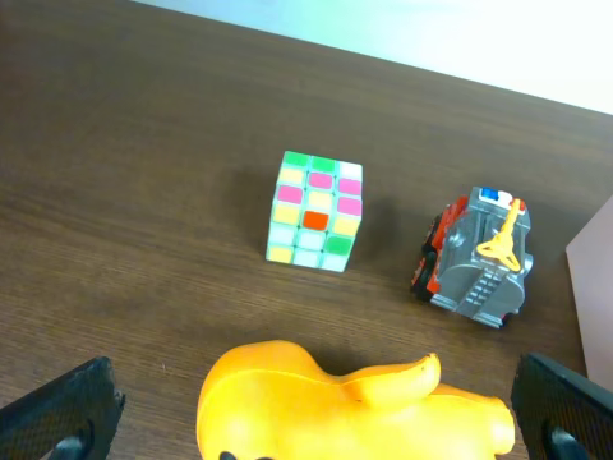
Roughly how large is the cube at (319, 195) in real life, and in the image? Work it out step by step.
Actual size ≈ 7.6 cm
Endpoints: (306, 266), (327, 158)
Size in the image = √((327 − 306)² + (266 − 158)²) = 110 px
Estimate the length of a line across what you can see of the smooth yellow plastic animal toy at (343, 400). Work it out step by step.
Actual size ≈ 13.0 cm
Endpoints: (199, 400), (499, 400)
Size in the image = 499 − 199 = 300 px
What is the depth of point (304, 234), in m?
0.27
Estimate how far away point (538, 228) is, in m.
0.37
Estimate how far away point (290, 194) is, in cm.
25.8
